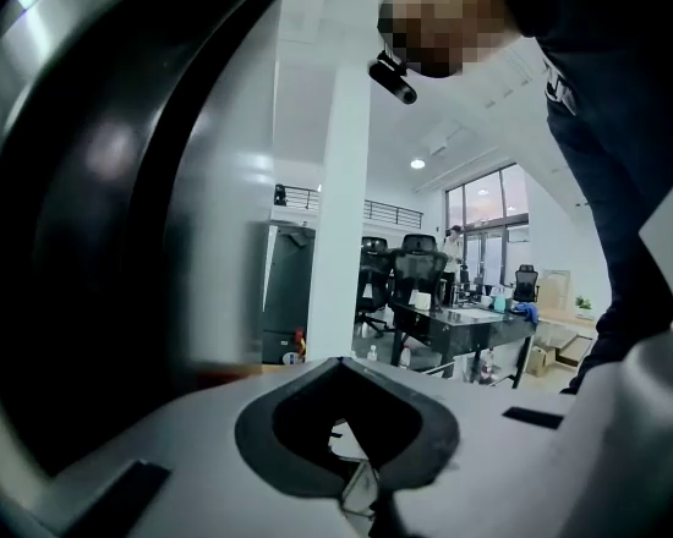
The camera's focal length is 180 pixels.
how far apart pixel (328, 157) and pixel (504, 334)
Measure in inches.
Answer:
Approximately 52.0 inches.
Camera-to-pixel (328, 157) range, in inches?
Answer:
Approximately 33.2 inches.
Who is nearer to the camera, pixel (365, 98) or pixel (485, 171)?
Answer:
Pixel (365, 98).
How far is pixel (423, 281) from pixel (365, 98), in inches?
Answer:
Approximately 59.0 inches.
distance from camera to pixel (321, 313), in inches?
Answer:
Approximately 34.4 inches.
